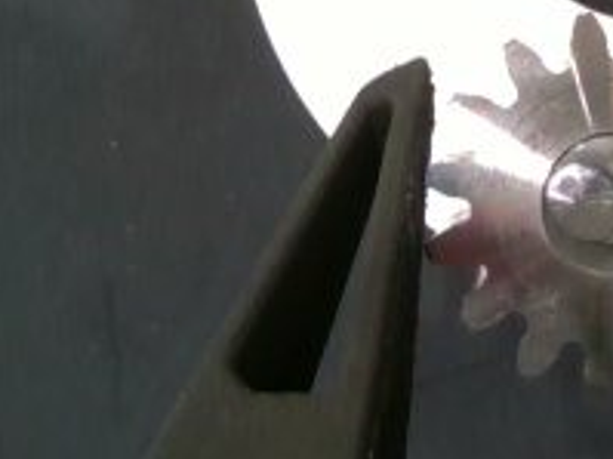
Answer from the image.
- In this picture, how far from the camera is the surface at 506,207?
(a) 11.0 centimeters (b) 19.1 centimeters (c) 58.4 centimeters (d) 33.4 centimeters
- a
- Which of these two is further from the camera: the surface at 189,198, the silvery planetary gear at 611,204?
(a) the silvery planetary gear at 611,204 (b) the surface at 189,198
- b
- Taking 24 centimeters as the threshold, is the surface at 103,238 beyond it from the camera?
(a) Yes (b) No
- b
